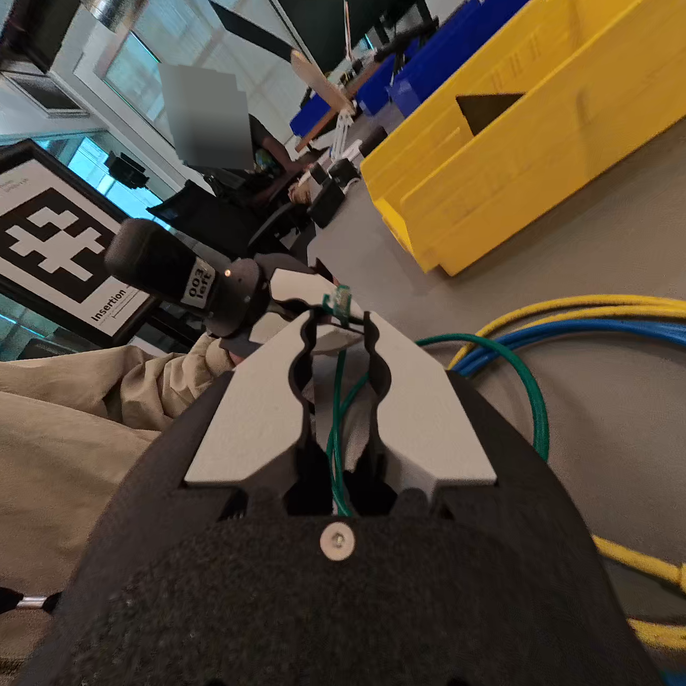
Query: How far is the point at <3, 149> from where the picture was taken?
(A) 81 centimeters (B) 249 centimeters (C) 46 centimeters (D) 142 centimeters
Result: C
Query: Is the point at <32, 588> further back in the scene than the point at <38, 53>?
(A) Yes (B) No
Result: B
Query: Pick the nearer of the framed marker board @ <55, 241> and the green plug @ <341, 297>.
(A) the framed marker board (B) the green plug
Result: B
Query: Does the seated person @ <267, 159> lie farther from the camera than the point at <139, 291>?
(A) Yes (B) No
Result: A
